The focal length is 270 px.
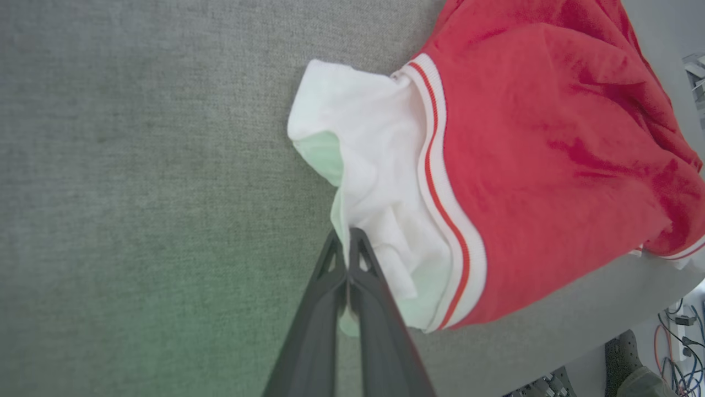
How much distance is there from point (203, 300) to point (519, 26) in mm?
243

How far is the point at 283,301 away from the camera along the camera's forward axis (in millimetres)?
126

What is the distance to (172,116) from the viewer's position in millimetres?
115

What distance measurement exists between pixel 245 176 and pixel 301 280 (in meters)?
0.055

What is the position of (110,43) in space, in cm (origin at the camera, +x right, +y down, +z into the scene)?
(-10.4, -6.4, 11.0)

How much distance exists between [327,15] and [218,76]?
0.067 metres

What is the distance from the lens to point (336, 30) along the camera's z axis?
14.4 centimetres

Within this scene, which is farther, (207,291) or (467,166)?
(467,166)

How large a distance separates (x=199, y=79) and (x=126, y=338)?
0.371 ft

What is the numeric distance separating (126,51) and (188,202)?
0.071 m

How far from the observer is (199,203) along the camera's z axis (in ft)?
0.382

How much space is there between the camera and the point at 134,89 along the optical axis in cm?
11.1

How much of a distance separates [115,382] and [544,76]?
0.911ft

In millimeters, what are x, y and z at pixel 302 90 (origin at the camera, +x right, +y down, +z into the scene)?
(-24, -48, 129)

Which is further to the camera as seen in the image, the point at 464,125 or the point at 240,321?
the point at 464,125

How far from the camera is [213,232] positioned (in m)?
0.118

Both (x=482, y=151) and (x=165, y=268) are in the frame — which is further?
(x=482, y=151)

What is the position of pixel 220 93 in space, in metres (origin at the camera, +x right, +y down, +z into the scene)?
(-0.060, -0.044, 0.122)

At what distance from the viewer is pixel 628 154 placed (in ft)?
0.679

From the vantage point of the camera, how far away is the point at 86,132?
105 mm

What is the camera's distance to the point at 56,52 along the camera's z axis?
0.104 metres
